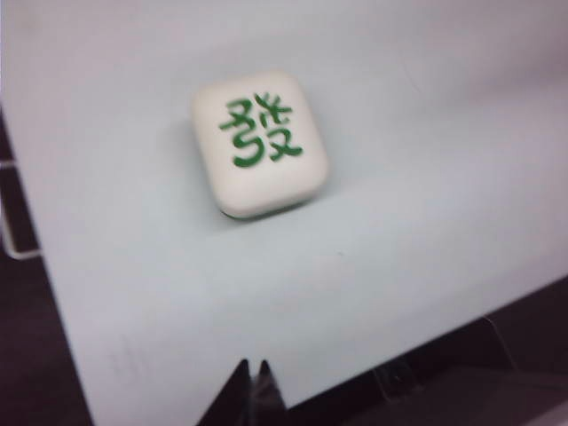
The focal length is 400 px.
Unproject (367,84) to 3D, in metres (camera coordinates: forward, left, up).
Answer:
(0.373, -0.070, 0.119)

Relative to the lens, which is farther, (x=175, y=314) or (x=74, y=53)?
(x=74, y=53)

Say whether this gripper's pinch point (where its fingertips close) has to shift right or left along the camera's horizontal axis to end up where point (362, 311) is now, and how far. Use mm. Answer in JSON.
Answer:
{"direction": "right", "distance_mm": 67}

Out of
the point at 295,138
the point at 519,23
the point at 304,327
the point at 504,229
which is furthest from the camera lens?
the point at 519,23

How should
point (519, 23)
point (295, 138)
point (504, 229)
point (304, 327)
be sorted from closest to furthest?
point (295, 138)
point (304, 327)
point (504, 229)
point (519, 23)

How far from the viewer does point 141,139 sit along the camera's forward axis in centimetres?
33.9

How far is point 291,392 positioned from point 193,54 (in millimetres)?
297

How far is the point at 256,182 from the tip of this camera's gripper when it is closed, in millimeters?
191

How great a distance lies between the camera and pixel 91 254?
313 mm

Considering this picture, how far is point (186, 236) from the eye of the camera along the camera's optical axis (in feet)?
1.062

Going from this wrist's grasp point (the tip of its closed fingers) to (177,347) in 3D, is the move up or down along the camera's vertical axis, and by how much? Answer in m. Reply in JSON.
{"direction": "down", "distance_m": 0.063}

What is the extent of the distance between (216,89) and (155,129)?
0.080m

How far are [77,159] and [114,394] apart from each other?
0.606ft

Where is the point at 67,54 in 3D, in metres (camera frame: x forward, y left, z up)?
(0.350, 0.194, 0.138)

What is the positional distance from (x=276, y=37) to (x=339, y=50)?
6.0 cm

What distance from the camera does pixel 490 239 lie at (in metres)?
0.350

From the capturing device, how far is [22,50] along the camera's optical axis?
34.7 cm

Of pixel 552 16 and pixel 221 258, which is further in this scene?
pixel 552 16

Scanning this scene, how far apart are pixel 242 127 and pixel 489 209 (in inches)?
8.97

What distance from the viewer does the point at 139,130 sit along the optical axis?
1.117 feet

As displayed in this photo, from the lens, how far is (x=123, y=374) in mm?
297

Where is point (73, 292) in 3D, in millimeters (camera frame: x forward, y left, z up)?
(305, 165, -59)

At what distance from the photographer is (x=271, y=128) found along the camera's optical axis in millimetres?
284

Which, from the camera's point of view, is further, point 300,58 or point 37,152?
point 300,58

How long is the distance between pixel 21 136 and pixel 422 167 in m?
0.338

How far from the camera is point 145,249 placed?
0.318m

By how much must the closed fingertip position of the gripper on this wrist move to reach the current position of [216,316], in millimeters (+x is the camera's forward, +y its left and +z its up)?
(218, 49, -41)
